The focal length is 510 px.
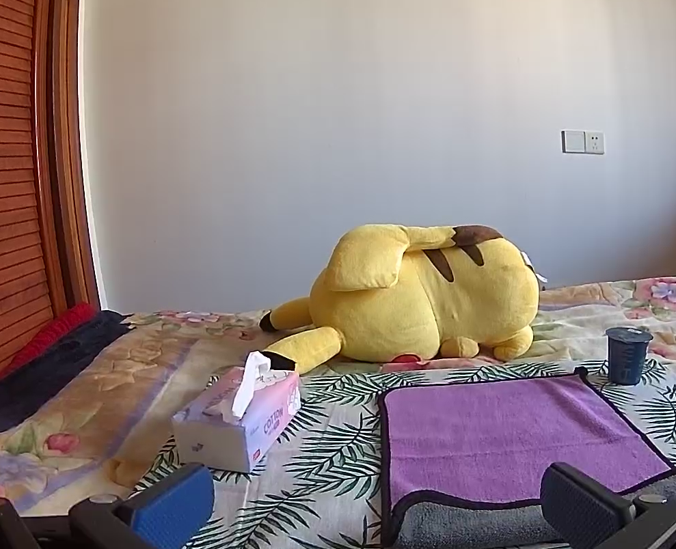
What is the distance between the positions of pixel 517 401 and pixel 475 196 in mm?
1256

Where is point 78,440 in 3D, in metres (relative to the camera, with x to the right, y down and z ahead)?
(-0.320, 0.188, 0.536)

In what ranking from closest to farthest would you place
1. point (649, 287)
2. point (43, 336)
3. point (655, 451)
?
point (655, 451), point (43, 336), point (649, 287)

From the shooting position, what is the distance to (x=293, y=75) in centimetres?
168.3

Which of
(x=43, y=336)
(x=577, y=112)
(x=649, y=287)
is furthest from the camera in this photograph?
(x=577, y=112)

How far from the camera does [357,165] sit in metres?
1.73

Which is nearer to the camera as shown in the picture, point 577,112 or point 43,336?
point 43,336

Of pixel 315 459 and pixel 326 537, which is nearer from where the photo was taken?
pixel 326 537

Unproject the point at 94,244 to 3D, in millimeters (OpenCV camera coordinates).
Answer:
(-956, -143, 1842)

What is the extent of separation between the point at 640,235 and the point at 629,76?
2.016 feet

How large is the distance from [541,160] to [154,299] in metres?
1.51

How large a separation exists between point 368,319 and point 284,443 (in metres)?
0.29

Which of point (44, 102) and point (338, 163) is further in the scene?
point (338, 163)

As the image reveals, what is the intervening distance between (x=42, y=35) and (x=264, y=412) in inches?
33.85

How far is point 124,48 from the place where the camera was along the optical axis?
1706 mm

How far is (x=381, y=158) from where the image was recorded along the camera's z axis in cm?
171.5

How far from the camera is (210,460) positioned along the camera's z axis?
1.524ft

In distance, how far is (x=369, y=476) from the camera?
1.410 ft

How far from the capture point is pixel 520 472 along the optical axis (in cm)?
41.0

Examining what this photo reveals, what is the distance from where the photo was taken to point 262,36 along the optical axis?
1662 mm

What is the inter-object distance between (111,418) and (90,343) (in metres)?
0.28

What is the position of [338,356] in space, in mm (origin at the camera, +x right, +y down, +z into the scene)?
(0, 127, 790)

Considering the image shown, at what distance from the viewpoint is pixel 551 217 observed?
5.573ft
